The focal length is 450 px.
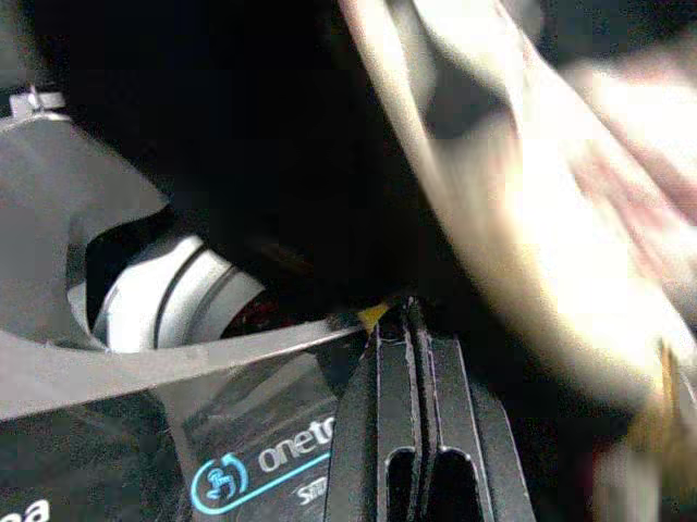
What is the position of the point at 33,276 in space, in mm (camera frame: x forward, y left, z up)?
(226, 163, -9)

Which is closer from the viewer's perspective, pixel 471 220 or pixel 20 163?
pixel 471 220

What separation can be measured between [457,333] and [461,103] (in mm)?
43

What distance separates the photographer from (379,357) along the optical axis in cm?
8.3

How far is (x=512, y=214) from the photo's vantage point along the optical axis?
76mm

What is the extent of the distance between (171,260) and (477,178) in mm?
363

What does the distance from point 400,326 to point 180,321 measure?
326 mm

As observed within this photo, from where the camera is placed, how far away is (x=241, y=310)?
45.6cm

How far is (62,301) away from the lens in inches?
9.46

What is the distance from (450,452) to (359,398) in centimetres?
1.7

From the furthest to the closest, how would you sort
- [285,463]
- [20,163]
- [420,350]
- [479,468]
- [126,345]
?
[126,345] → [20,163] → [285,463] → [420,350] → [479,468]

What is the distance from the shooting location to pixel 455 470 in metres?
0.068

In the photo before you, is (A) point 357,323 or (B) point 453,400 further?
(A) point 357,323

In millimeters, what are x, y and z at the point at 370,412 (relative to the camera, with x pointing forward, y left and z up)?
(73, -3, -26)

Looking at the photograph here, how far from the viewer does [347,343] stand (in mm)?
118

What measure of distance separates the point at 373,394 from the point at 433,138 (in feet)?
0.153

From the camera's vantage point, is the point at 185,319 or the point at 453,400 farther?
the point at 185,319

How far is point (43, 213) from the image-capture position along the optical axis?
0.869 feet

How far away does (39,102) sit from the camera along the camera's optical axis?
12.00 inches

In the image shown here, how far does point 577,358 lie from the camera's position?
79 mm

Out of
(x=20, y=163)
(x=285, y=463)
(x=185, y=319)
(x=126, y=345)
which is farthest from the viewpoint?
(x=185, y=319)

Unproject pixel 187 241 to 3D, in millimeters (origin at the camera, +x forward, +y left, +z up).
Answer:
(409, 150, 16)
